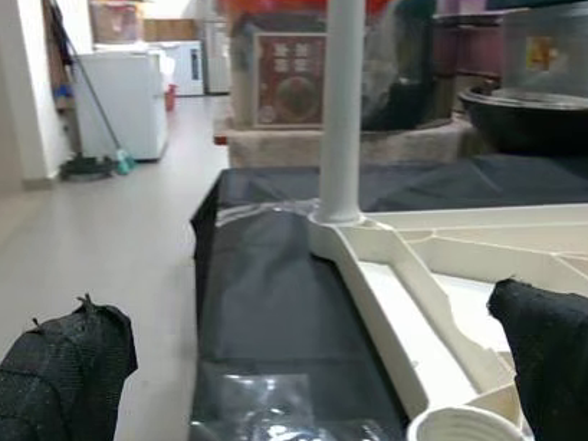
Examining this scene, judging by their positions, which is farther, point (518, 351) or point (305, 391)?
point (305, 391)

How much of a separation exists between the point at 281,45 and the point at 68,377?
117.0 cm

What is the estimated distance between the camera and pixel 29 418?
0.214 feet

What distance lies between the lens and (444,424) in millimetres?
289

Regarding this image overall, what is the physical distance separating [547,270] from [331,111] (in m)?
0.238

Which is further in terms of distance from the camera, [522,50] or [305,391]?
[522,50]

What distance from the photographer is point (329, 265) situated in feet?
1.837

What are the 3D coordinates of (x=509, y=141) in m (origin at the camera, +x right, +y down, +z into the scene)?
(0.364, -0.131, 1.007)

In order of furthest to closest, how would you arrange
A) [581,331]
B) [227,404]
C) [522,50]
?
[522,50], [227,404], [581,331]

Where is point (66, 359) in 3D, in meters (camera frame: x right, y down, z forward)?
(-0.031, 0.019, 0.076)

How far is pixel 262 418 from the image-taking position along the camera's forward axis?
1.123ft

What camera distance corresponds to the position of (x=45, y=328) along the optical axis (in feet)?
0.269

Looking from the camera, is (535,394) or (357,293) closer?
(535,394)

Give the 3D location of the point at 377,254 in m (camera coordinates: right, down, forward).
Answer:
(0.079, 0.034, 0.555)

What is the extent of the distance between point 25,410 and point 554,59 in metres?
1.043

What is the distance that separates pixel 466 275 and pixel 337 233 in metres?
0.123

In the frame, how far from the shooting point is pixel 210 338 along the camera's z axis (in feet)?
1.427

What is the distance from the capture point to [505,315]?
10.4cm

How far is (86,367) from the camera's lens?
3.13 inches

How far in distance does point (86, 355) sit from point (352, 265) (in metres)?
0.422

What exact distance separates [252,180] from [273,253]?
0.296 m

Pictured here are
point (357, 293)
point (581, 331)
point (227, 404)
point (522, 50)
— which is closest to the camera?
point (581, 331)

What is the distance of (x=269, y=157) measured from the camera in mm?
1212
